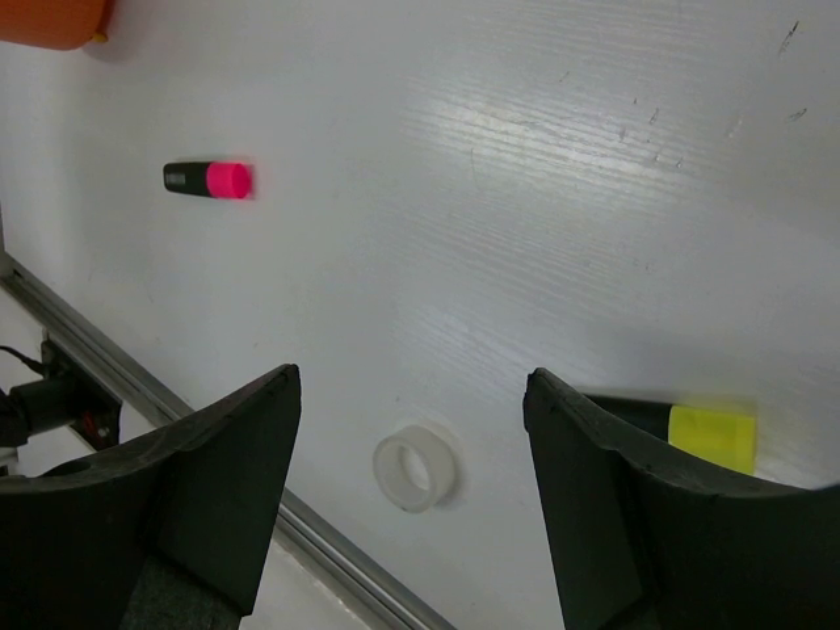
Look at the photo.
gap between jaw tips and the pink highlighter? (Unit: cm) Approximately 29.5 cm
